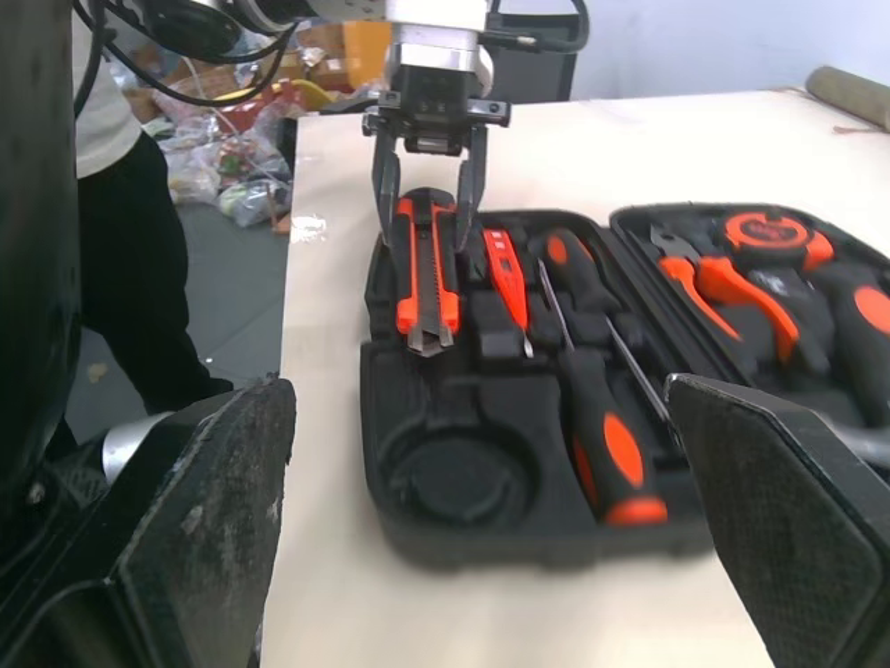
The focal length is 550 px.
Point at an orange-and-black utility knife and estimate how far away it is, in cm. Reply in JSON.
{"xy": [422, 237], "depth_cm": 31.6}
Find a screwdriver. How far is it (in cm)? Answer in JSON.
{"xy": [613, 465], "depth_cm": 19.5}
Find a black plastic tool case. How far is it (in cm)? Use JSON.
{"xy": [470, 476], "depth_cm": 20.3}
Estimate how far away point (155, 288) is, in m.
0.813
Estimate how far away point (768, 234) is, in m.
0.331
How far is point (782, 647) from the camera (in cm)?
6.8
